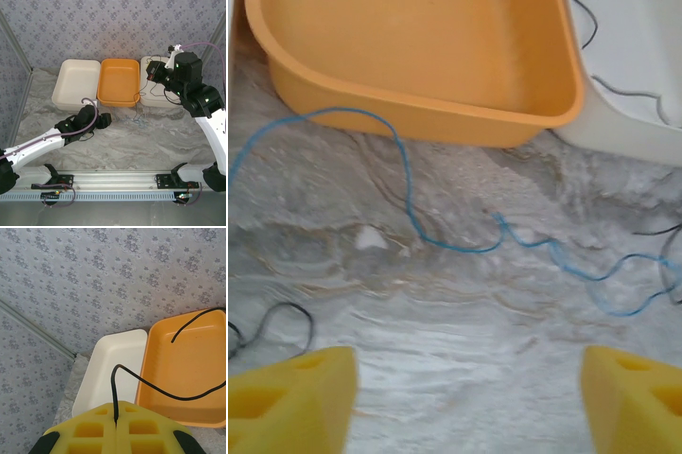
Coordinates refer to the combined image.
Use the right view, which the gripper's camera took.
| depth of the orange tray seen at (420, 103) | 233 mm |
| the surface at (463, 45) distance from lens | 358 mm |
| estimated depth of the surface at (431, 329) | 266 mm |
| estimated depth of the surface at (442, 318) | 272 mm |
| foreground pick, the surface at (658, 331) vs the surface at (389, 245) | the surface at (389, 245) |
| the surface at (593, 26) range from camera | 469 mm |
